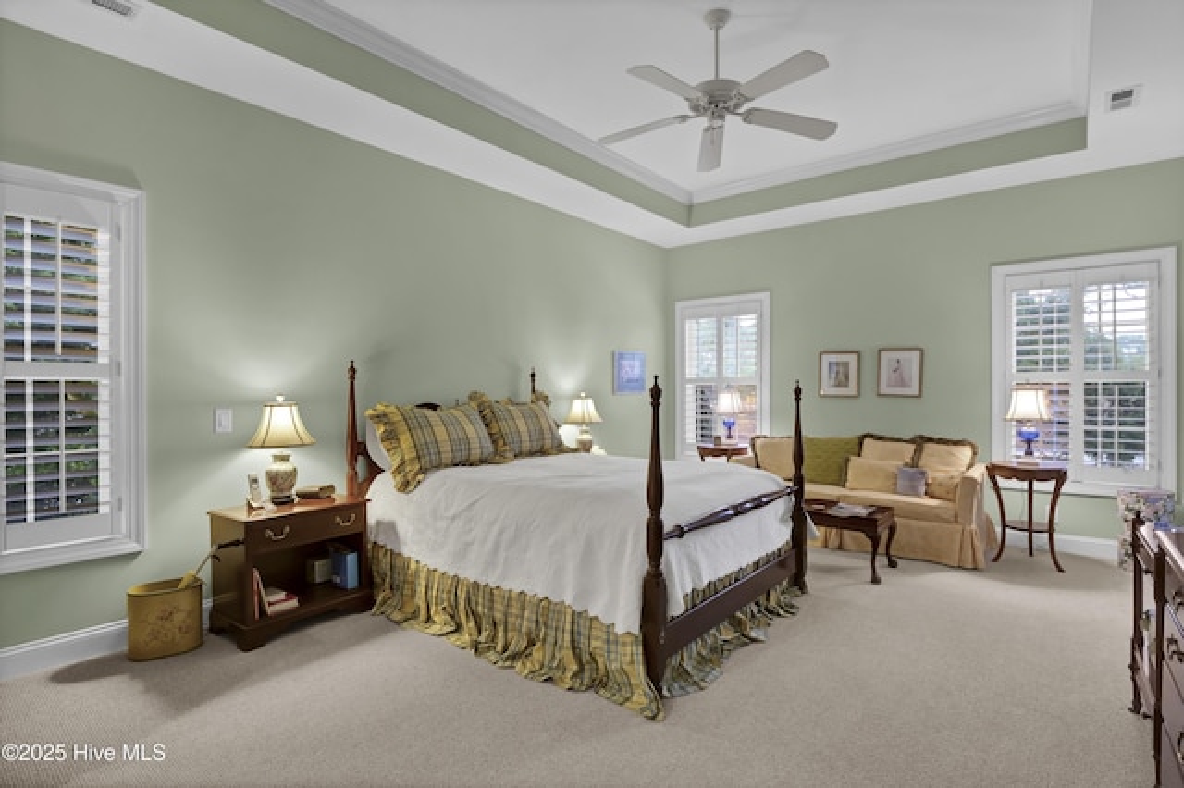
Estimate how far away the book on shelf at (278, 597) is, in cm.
344.1
